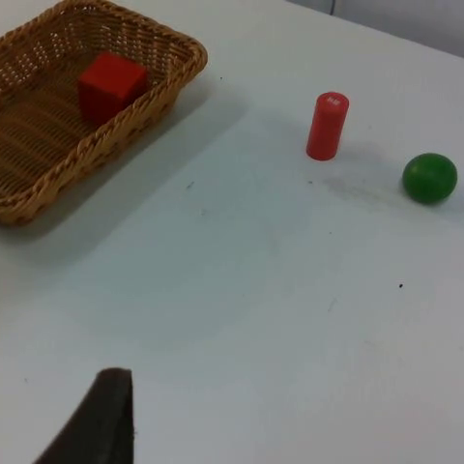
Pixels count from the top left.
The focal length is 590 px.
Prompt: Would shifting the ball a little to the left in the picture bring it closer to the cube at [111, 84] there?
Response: Yes

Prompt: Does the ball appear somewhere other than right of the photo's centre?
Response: No

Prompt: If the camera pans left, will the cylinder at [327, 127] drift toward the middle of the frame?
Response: No

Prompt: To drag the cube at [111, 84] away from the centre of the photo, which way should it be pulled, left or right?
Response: Left

